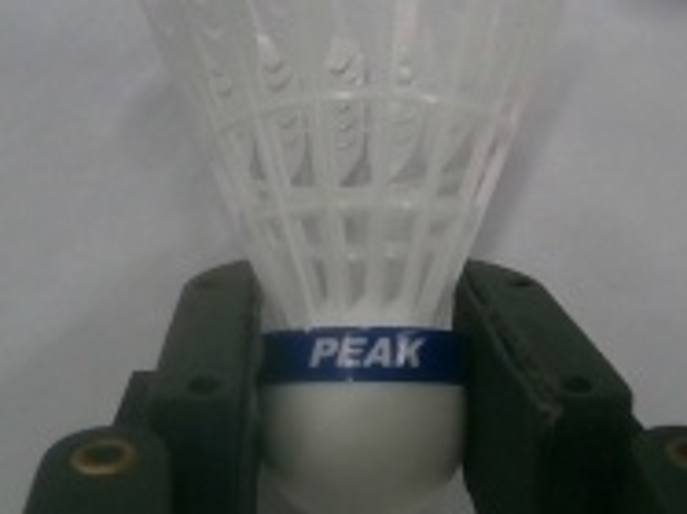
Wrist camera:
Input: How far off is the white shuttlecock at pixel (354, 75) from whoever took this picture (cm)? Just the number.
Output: 7.8
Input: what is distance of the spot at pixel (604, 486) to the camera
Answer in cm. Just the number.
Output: 6.8
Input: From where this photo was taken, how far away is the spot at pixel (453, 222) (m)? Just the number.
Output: 0.082
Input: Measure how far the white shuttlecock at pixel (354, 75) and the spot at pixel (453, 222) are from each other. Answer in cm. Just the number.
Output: 1.8
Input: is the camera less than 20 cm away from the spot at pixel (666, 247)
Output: Yes.
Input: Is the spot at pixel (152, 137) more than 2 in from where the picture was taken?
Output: Yes.
